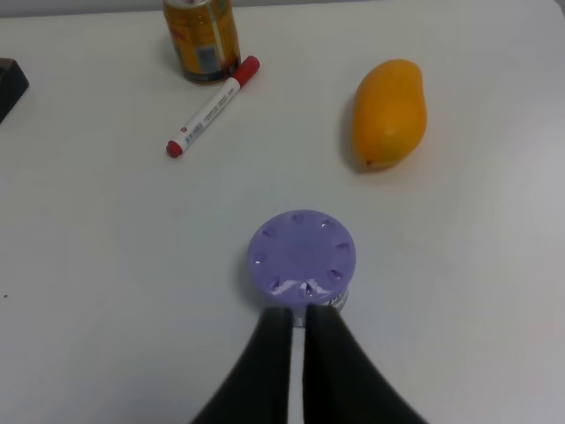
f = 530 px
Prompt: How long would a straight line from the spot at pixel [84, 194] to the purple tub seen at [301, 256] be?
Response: The straight-line distance between the spot at pixel [84, 194] and the purple tub seen at [301, 256] is 0.230 metres.

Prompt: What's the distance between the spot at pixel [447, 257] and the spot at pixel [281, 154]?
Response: A string stretched from the spot at pixel [447, 257] to the spot at pixel [281, 154] would measure 0.171 metres.

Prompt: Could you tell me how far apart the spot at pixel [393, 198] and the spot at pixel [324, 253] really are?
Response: In the real scene, the spot at pixel [393, 198] and the spot at pixel [324, 253] are separated by 0.118 metres, point to point.

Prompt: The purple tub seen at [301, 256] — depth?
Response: The photo places the purple tub seen at [301, 256] at a depth of 0.349 metres.

